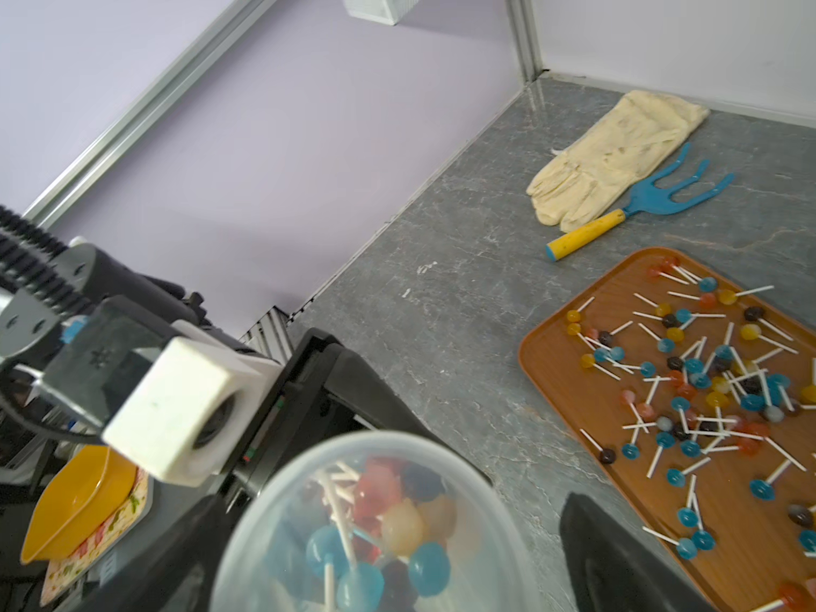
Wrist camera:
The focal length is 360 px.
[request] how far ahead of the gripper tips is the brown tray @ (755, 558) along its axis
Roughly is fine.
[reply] 0.12 meters
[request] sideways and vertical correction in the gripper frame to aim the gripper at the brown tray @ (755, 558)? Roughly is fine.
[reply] right 0.29 meters / down 0.21 meters
